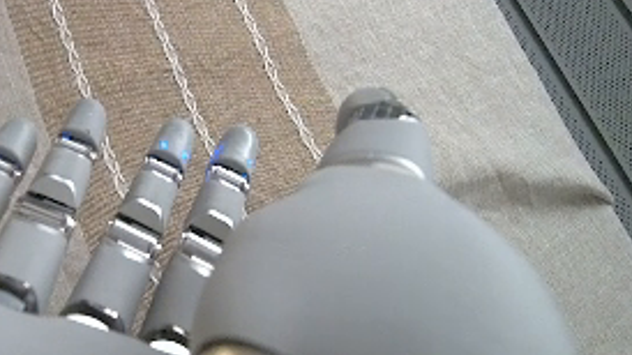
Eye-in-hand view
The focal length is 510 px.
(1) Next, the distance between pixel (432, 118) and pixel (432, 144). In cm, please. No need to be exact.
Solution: Around 3 cm.
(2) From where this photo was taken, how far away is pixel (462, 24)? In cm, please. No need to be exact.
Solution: Around 75 cm.
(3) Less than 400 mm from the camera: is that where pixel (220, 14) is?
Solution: No.
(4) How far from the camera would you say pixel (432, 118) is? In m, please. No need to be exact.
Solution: Around 0.68 m.
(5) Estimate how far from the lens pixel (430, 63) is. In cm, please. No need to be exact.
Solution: Around 70 cm.
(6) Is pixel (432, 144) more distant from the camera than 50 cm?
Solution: Yes.
